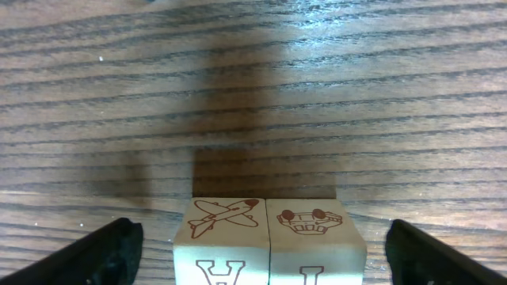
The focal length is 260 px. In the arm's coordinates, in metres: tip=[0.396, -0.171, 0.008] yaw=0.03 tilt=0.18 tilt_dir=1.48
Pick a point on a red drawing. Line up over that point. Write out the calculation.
Red drawing: pixel (306, 222)
Going straight down, the gripper lands at: (252, 234)
Error right in the picture ≈ 0.019 m
Error up in the picture ≈ 0.007 m
Picture right, in the arm's axes = (cos(yaw), sin(yaw)) = (cos(0.03), sin(0.03)) = (1.000, 0.030)
Picture up, in the arm's axes = (-sin(yaw), cos(yaw)) = (-0.030, 1.000)
Move = error right * picture right + error up * picture up = 0.019 * (1.000, 0.030) + 0.007 * (-0.030, 1.000) = (0.019, 0.008) m
Target = tip + move = (0.396, -0.171) + (0.019, 0.008) = (0.415, -0.163) m
Distance to move = sqrt(0.019^2 + 0.008^2) = 0.021 m
Lined up to begin with (within 0.02 m)? 0.021 >= 0.02, so no
